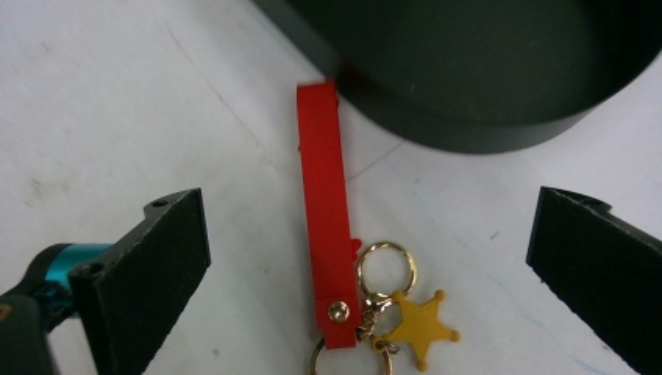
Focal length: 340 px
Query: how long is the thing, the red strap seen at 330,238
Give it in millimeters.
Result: Around 100 millimeters long.
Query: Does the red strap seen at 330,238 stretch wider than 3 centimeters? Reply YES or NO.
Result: NO
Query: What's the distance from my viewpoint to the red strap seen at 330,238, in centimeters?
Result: I'd estimate 12 centimeters.
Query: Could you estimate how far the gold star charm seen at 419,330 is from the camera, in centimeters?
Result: Depth: 12 centimeters.
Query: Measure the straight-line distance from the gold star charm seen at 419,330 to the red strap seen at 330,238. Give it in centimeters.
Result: 5 centimeters or so.
